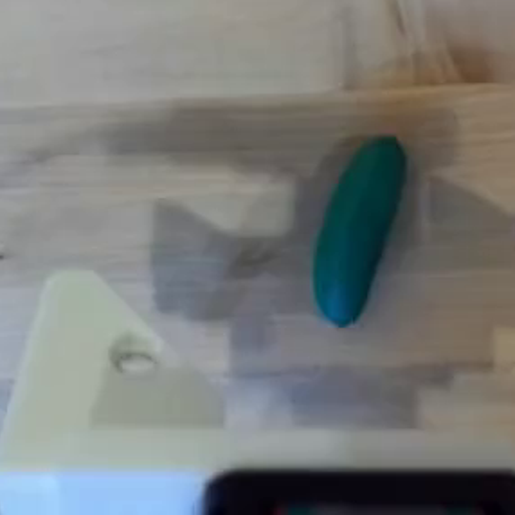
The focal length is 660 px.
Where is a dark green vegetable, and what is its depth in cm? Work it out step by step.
Location: (357, 227)
Opposite edges: (322, 315), (390, 135)
Apparent size = √((390 − 322)² + (315 − 135)²) = 192 px
Real size ≈ 8.9 cm
Depth = focal length × real size ÷ apparent size = 660 × 8.9 ÷ 192 = 30.6 cm
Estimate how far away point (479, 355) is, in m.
0.324
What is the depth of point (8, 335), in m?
0.337
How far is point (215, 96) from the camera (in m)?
0.329
